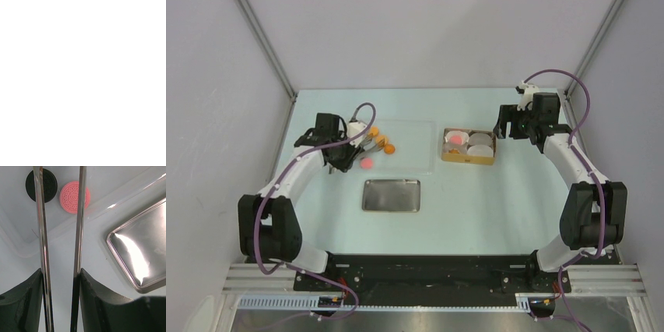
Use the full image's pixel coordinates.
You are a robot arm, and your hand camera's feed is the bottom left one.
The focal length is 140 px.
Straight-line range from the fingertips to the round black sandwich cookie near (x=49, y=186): 13 cm.
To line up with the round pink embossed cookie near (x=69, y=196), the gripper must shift right.
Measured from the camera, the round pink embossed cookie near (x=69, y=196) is 21 cm away.
